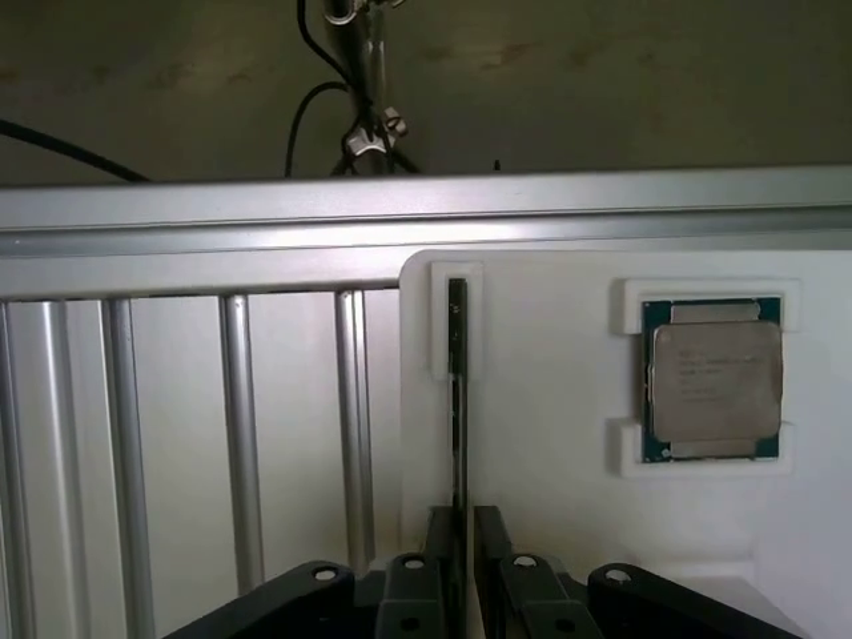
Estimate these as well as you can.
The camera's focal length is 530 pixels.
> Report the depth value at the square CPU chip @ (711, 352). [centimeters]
16.3 cm
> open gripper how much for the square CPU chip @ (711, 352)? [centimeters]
4.4 cm
